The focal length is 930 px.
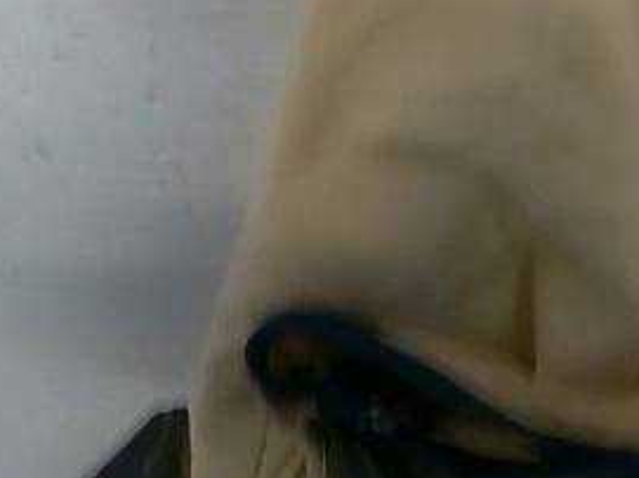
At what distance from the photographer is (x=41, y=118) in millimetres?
131

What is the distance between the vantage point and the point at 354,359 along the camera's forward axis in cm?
13.5

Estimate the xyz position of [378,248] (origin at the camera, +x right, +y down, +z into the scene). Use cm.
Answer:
(0.8, 0.1, 12.7)

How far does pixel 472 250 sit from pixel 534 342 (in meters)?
0.017

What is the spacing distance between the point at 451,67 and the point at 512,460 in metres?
0.056

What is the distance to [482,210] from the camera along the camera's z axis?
0.400ft

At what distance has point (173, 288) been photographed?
144 millimetres

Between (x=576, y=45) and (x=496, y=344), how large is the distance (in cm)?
4.5

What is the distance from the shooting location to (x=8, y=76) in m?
0.128

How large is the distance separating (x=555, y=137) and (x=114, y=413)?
0.094 meters

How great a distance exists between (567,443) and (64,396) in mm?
88

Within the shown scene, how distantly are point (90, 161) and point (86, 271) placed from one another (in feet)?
0.070

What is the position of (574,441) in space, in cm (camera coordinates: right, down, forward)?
(3.4, 2.8, 12.7)

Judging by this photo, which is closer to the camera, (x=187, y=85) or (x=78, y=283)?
(x=187, y=85)

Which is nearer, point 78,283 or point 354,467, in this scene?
point 354,467

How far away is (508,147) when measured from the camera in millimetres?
116

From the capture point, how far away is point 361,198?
12.4 centimetres

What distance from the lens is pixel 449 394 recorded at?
13.1 centimetres

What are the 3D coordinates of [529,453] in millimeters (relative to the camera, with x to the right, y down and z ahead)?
(29, 30, 130)

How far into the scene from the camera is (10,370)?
0.540 ft

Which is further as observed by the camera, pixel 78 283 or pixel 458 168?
pixel 78 283
